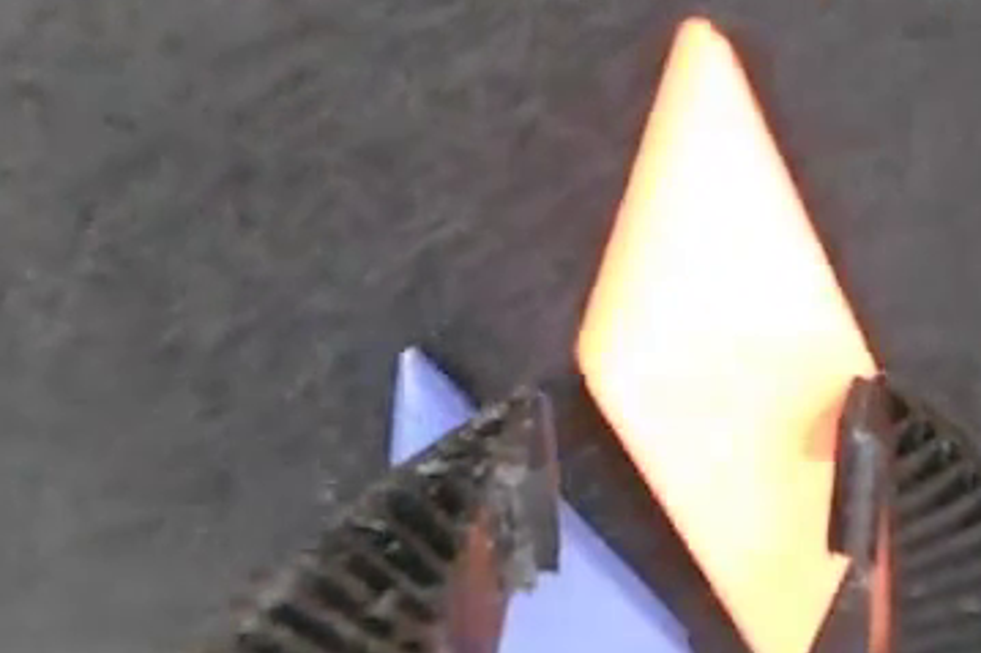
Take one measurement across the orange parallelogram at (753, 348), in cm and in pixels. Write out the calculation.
Physical size ≈ 2.7 cm
Endpoints: (604, 415), (849, 306)
Size in the image = sqrt((849 - 604)^2 + (415 - 306)^2) = 268 px
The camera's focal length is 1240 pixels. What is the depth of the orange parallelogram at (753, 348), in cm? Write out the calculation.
Distance = focal length * physical size / size in the image = 1240 * 2.7 / 268 = 12.5 cm
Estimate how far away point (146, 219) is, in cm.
11.1
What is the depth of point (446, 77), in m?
0.111
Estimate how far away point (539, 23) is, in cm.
11.1
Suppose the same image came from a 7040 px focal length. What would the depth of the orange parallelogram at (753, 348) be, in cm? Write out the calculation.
Distance = focal length * physical size / size in the image = 7040 * 2.7 / 268 = 70.9 cm
